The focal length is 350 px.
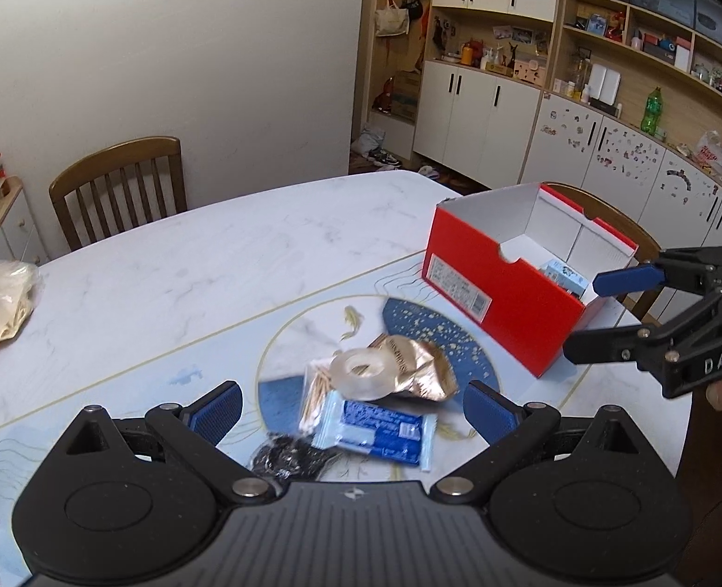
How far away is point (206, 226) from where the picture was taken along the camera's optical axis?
20.61 inches

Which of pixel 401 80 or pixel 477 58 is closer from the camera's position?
pixel 477 58

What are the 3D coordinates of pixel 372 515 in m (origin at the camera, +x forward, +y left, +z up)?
(0.051, -0.002, -0.038)

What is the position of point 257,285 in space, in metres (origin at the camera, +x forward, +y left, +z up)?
(0.426, 0.132, 0.010)

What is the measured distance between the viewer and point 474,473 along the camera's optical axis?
0.062 meters

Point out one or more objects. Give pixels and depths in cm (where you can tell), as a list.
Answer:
- black crinkled packet [282,459]: 23.8 cm
- blue wrapper [380,431]: 26.6 cm
- clear tape roll [359,369]
- white marble-patterned table [207,250]: 47.4 cm
- gold foil packet [419,370]: 29.6 cm

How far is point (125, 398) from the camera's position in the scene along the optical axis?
0.280m

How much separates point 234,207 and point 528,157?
198.8 cm

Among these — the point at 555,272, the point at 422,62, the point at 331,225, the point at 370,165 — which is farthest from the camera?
the point at 370,165

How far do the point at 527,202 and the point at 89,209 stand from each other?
120.8 centimetres

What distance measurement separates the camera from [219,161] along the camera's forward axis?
108.8 cm

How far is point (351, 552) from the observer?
0.042 metres

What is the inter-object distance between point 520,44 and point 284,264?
8.392 ft

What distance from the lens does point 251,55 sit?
902 mm

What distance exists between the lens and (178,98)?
880mm

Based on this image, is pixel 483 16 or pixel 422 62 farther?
pixel 422 62

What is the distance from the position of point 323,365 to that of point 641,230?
2.780 ft

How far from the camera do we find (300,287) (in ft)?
1.413
